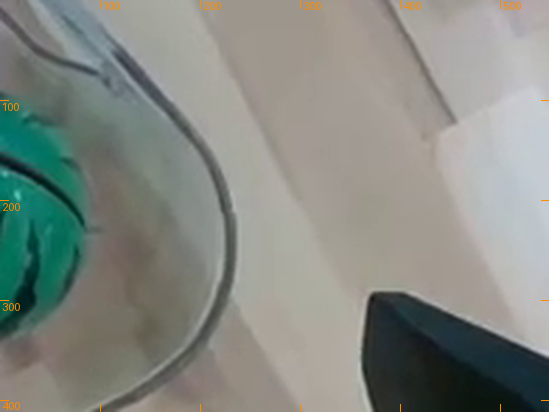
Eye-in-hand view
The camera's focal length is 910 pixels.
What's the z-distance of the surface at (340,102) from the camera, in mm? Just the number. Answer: 287
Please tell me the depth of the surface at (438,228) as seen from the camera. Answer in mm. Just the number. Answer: 297
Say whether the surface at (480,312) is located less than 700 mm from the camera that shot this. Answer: Yes.
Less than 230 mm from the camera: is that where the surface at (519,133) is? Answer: No.
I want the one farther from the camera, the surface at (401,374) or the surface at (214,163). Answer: surface at (214,163)
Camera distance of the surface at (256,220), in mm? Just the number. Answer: 278
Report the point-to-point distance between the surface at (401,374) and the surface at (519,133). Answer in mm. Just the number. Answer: 215
